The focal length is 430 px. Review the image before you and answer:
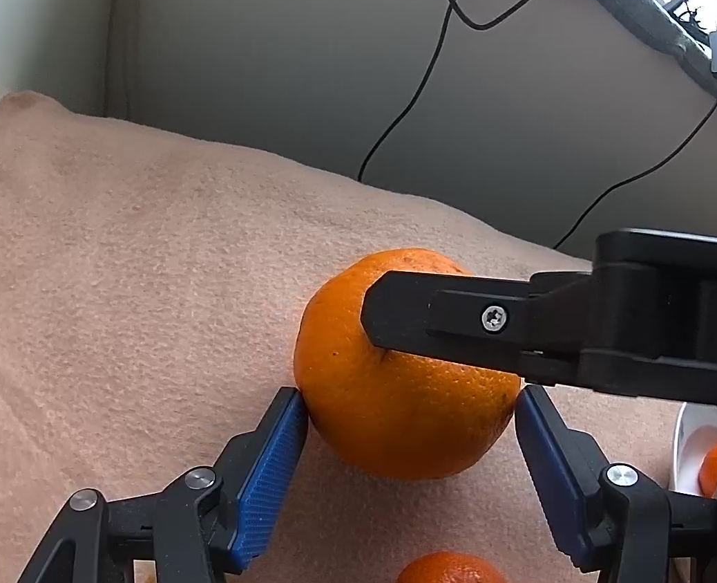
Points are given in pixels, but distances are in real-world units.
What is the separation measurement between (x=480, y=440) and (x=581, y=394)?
12.4cm

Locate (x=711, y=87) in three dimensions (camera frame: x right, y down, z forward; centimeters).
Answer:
(34.2, -20.5, 27.5)

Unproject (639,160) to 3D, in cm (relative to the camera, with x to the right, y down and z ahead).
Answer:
(28.1, -13.5, 34.7)

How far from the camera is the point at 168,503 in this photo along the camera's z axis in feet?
0.219

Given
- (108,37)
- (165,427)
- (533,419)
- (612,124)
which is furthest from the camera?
(612,124)

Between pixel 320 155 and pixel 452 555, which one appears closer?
pixel 452 555

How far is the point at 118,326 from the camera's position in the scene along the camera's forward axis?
13.7cm

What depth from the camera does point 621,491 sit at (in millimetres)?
61

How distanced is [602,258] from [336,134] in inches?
12.98

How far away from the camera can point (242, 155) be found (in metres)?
0.209

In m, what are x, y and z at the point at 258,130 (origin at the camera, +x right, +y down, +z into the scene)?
(-0.089, -0.137, 0.342)

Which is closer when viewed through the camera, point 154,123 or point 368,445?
point 368,445

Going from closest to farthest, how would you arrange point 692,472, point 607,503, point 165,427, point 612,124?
point 607,503
point 165,427
point 692,472
point 612,124

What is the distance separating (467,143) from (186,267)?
27.4 cm

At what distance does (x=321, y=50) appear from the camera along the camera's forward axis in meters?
0.287

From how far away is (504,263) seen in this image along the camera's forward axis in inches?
9.17

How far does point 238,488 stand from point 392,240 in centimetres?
15.5

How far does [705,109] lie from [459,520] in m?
0.443

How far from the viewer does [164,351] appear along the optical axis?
0.139 m

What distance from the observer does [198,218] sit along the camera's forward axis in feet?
0.582

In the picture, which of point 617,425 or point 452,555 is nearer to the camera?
point 452,555

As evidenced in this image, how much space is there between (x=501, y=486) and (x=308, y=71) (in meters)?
0.308

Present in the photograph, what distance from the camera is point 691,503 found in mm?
56
